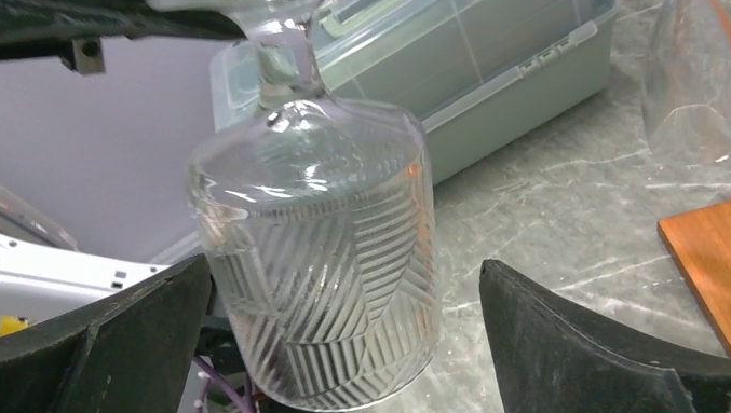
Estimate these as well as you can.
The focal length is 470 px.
3D dist the spot at [282, 205] to the spot at [614, 140] = 50cm
the spot at [256, 72] range from camera = 48cm
the spot at [406, 216] ↔ the spot at [256, 72] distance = 41cm
the spot at [470, 224] depth from viewpoint = 52cm
measured distance the spot at [376, 118] to the spot at [269, 159] = 3cm
